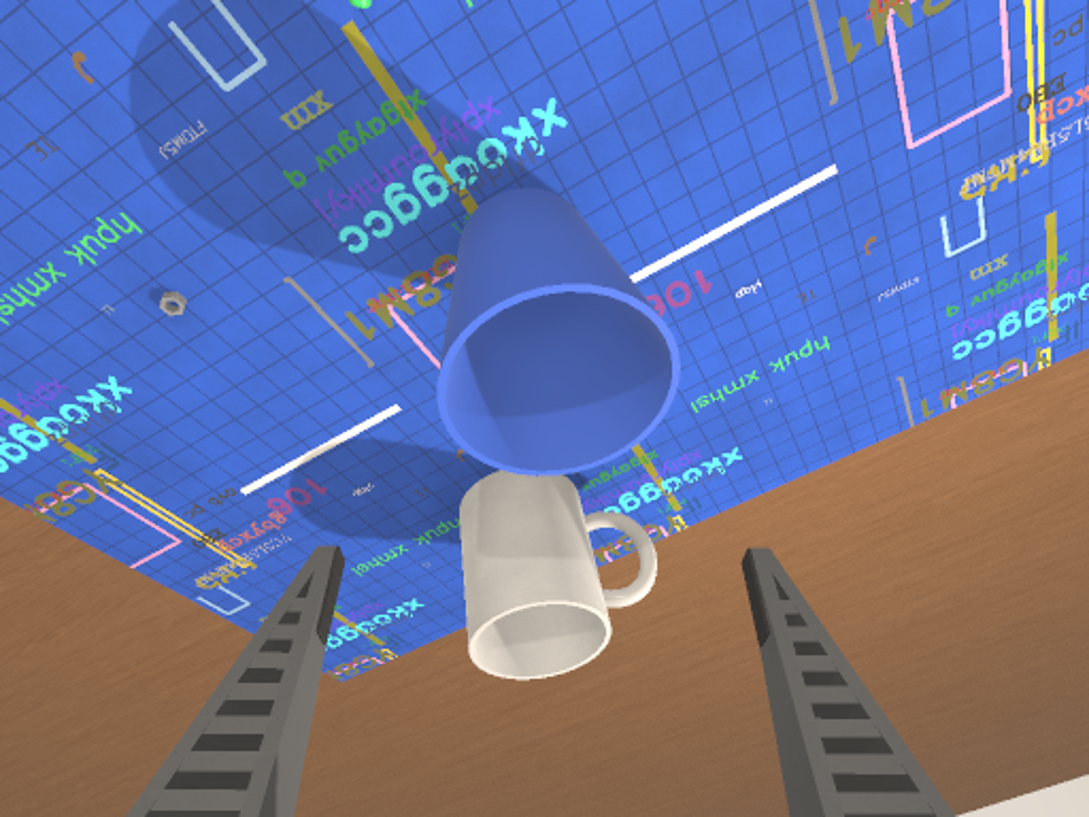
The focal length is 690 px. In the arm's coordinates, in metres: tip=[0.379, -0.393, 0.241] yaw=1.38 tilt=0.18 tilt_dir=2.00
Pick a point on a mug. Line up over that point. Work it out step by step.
Mug: at (537, 567)
Spot straight below the gripper: (468, 132)
Gap right in the picture: about 0.019 m
Gap up in the picture: about -0.206 m
Picture right, in the arm's axes = (cos(yaw), sin(yaw)) = (cos(1.38), sin(1.38)) = (0.190, 0.982)
Picture up, in the arm's axes = (-sin(yaw), cos(yaw)) = (-0.982, 0.190)
Move = gap right * picture right + gap up * picture up = 0.019 * (0.190, 0.982) + (-0.206) * (-0.982, 0.190) = (0.206, -0.020) m
New position = tip + move = (0.379, -0.393) + (0.206, -0.020) = (0.585, -0.413) m
Length of the move = sqrt(0.206^2 + (-0.020)^2) = 0.207 m
Lined up before moving (within 0.02 m)? 0.207 >= 0.02, so no
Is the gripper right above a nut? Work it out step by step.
Nut: at (175, 298)
Spot straight below the gripper: (468, 132)
Gap right in the picture: about -0.139 m
Gap up in the picture: about -0.068 m
Picture right, in the arm's axes = (cos(yaw), sin(yaw)) = (cos(1.38), sin(1.38)) = (0.190, 0.982)
Picture up, in the arm's axes = (-sin(yaw), cos(yaw)) = (-0.982, 0.190)
Move = gap right * picture right + gap up * picture up = -0.139 * (0.190, 0.982) + (-0.068) * (-0.982, 0.190) = (0.040, -0.149) m
New position = tip + move = (0.379, -0.393) + (0.040, -0.149) = (0.419, -0.542) m
Length of the move = sqrt(0.040^2 + (-0.149)^2) = 0.154 m
Lined up (within 0.02 m)? 0.154 >= 0.02, so no
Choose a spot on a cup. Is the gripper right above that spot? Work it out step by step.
Cup: at (549, 349)
Spot straight below the gripper: (468, 132)
Gap right in the picture: about 0.031 m
Gap up in the picture: about -0.090 m
Picture right, in the arm's axes = (cos(yaw), sin(yaw)) = (cos(1.38), sin(1.38)) = (0.190, 0.982)
Picture up, in the arm's axes = (-sin(yaw), cos(yaw)) = (-0.982, 0.190)
Move = gap right * picture right + gap up * picture up = 0.031 * (0.190, 0.982) + (-0.090) * (-0.982, 0.190) = (0.094, 0.013) m
New position = tip + move = (0.379, -0.393) + (0.094, 0.013) = (0.473, -0.380) m
Length of the move = sqrt(0.094^2 + 0.013^2) = 0.095 m
Lined up (within 0.02 m)? 0.095 >= 0.02, so no
